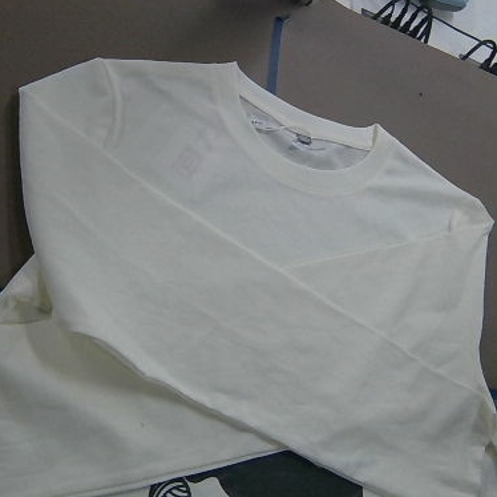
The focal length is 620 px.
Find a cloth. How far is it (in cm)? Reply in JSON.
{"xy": [253, 281], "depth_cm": 51.7}
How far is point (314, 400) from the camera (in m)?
0.501
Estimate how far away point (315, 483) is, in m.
0.480
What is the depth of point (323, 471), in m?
0.486
